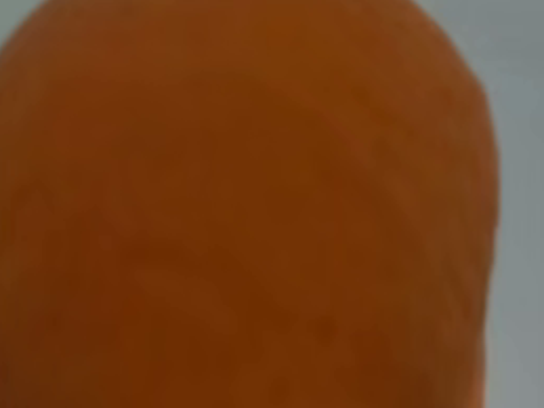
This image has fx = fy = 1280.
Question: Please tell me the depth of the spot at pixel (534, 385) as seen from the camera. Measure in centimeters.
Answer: roughly 29.4 centimeters

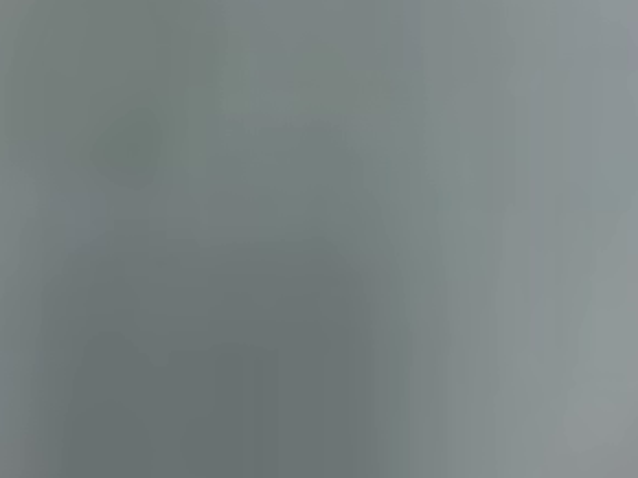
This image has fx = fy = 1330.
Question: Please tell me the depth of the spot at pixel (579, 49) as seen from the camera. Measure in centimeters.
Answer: roughly 28.2 centimeters

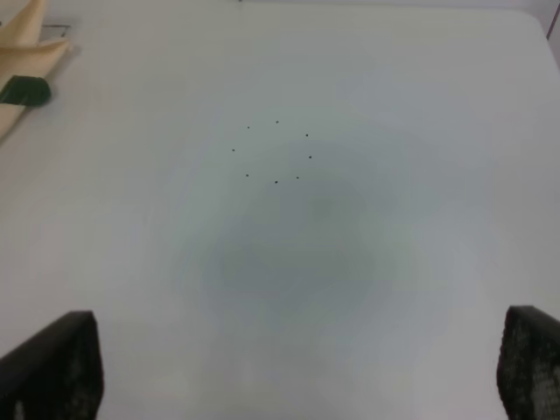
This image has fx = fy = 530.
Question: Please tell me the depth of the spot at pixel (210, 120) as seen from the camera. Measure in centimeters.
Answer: roughly 54.6 centimeters

